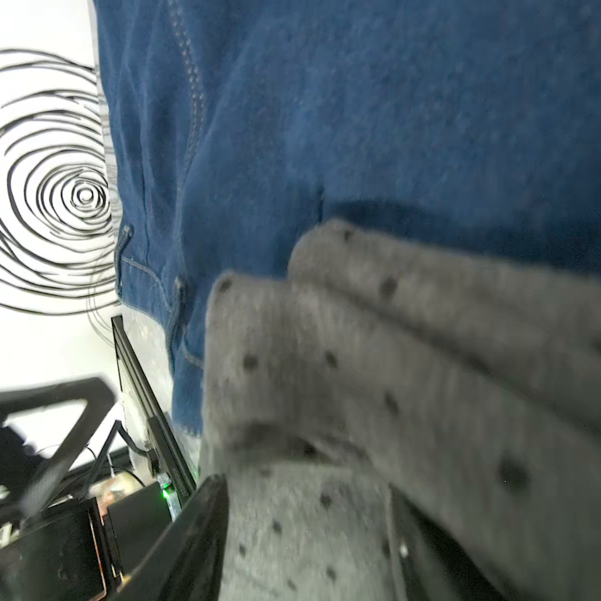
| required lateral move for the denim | Right. |
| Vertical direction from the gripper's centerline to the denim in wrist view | Up. |
